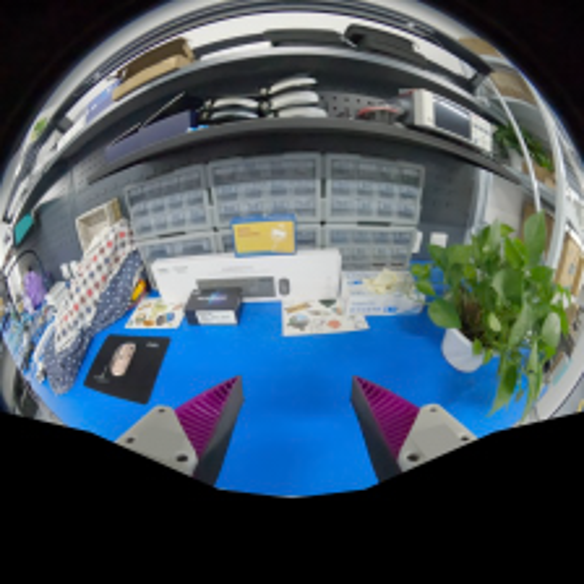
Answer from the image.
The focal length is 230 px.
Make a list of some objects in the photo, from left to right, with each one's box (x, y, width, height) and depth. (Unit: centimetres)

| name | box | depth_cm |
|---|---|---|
| black mouse pad | [83, 336, 86, 68] | 40.5 |
| computer mouse | [110, 344, 26, 31] | 43.5 |
| sticker sheet | [125, 297, 60, 31] | 62.1 |
| clear plastic drawer cabinet | [125, 167, 86, 73] | 53.9 |
| clear plastic drawer cabinet | [136, 232, 83, 57] | 61.1 |
| dark blue box | [138, 110, 60, 39] | 35.7 |
| small black box | [185, 287, 57, 39] | 55.2 |
| clear plastic drawer cabinet | [209, 154, 112, 73] | 52.5 |
| clear plastic drawer cabinet | [216, 224, 107, 29] | 60.6 |
| yellow box | [232, 216, 63, 40] | 53.4 |
| sticker sheet | [282, 300, 88, 36] | 58.4 |
| clear plastic drawer cabinet | [323, 154, 102, 70] | 53.2 |
| clear plastic drawer cabinet | [323, 224, 94, 47] | 63.1 |

